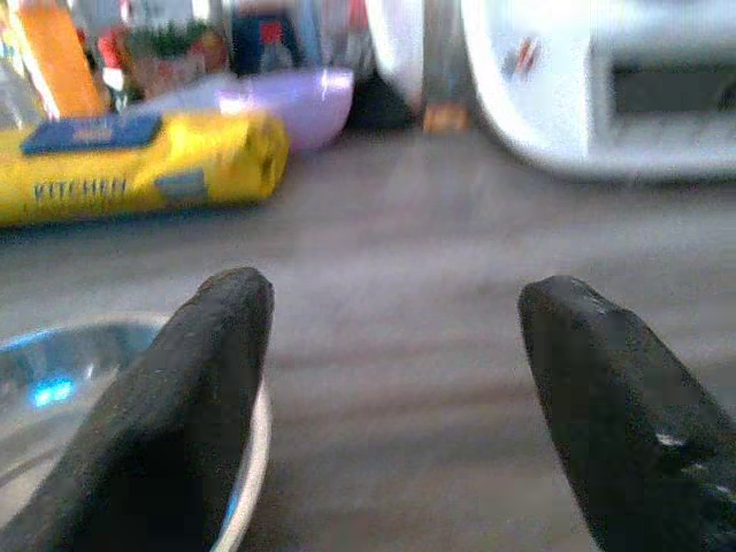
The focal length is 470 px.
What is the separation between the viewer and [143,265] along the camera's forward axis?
28.0cm

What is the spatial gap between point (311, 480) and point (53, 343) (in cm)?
11.9

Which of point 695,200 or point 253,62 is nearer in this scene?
point 695,200

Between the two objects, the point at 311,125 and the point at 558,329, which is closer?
the point at 558,329

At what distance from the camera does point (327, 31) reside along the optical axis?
1.712 ft

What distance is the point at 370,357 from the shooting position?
0.198 metres

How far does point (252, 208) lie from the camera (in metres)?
0.340

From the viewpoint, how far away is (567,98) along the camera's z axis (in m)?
0.320

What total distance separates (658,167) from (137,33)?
46.5 centimetres

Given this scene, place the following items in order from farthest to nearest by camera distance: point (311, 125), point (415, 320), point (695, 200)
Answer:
point (311, 125)
point (695, 200)
point (415, 320)

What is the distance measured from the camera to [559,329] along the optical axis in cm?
8.4

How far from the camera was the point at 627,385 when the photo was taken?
0.208 feet

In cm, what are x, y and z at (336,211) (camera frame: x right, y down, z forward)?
(-2.4, -4.2, 33.0)

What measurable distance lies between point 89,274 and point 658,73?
1.267ft

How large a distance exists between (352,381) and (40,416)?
0.119 m

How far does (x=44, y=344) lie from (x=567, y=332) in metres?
0.194

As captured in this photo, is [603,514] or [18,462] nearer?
[603,514]

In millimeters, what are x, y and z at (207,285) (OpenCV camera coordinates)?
(-32, 3, 92)

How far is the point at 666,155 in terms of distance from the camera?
0.997 feet

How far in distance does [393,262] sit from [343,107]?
218mm

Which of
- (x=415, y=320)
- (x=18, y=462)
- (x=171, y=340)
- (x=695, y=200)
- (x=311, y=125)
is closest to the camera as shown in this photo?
(x=171, y=340)

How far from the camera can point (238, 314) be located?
8.0 centimetres

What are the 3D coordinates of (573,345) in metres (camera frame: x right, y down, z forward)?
(0.034, 0.013, 0.078)
